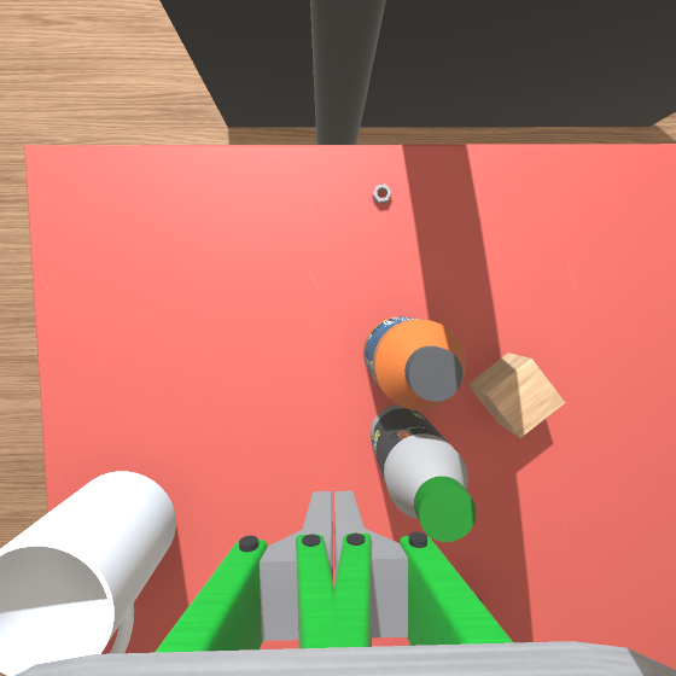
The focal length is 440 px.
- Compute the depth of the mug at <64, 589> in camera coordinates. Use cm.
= 32.7
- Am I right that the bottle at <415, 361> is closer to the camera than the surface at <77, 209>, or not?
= Yep
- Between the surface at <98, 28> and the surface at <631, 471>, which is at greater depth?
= surface at <98, 28>
